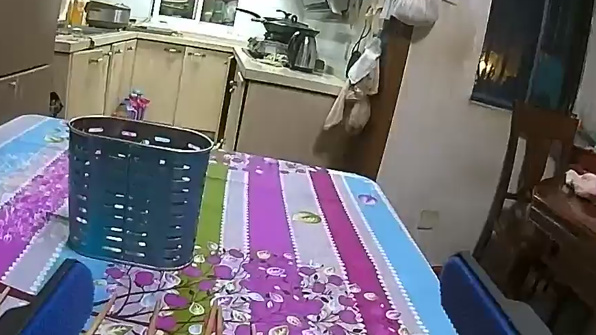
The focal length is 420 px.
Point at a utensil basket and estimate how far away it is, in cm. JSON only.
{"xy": [137, 174], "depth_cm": 40.1}
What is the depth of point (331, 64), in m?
2.559
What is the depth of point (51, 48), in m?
1.303
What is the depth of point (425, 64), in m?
1.601
